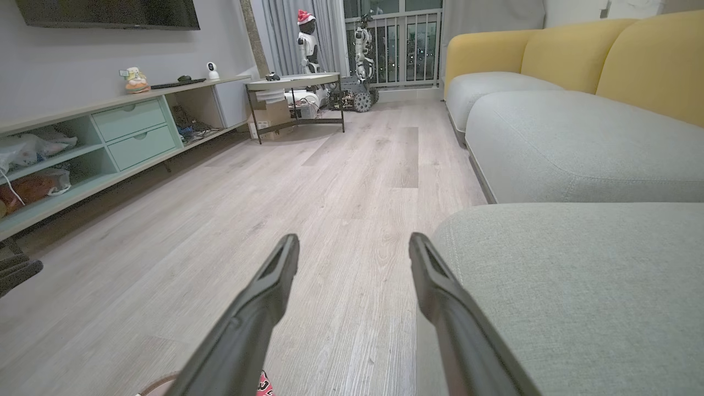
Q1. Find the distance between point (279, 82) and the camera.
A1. 211 centimeters

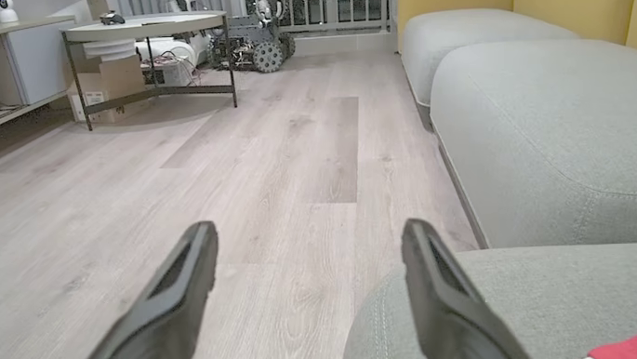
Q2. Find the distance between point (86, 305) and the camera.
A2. 100 centimeters

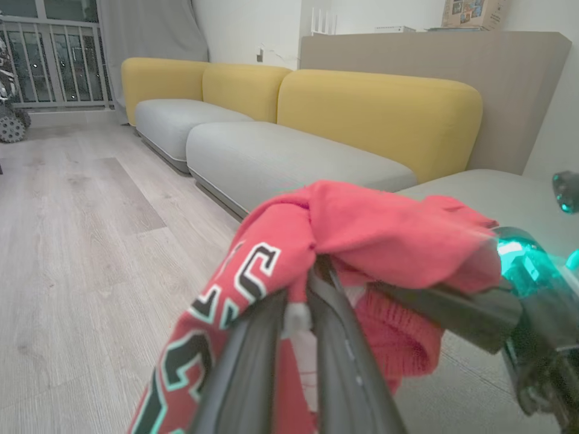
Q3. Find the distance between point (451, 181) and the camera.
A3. 94 centimeters

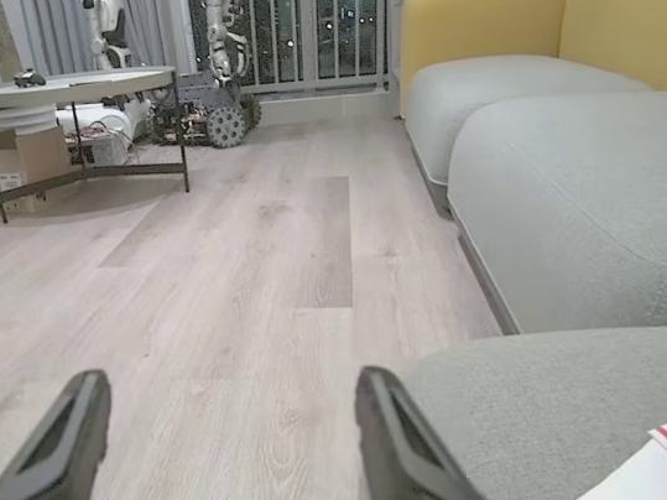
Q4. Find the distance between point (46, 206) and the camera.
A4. 234 centimeters

